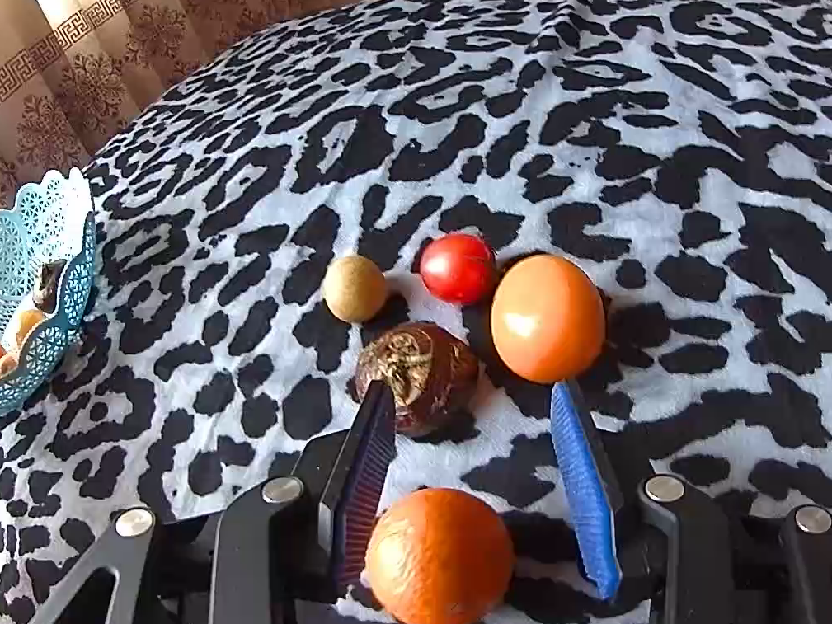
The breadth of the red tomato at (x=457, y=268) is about 3cm.
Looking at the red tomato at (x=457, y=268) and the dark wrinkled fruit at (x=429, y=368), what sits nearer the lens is the dark wrinkled fruit.
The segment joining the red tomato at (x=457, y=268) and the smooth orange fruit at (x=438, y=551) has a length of 11cm.
